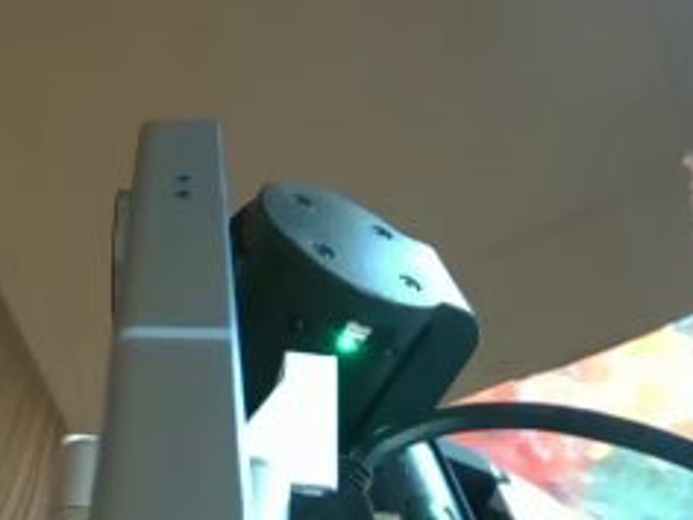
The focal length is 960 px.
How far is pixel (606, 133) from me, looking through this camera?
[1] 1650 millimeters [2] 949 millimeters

[2]

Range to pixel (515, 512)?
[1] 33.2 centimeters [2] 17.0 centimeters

[1]

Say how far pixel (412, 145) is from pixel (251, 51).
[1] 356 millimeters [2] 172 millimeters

[2]

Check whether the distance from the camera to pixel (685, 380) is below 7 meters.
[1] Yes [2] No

[1]

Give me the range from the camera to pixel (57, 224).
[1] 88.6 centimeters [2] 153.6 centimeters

[1]

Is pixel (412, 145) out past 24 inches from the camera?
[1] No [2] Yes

[2]

